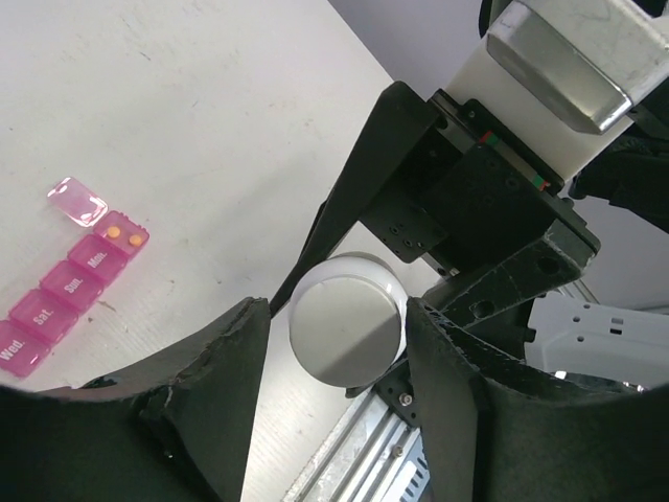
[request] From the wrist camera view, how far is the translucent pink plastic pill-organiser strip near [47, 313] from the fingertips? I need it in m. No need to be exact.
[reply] 0.27
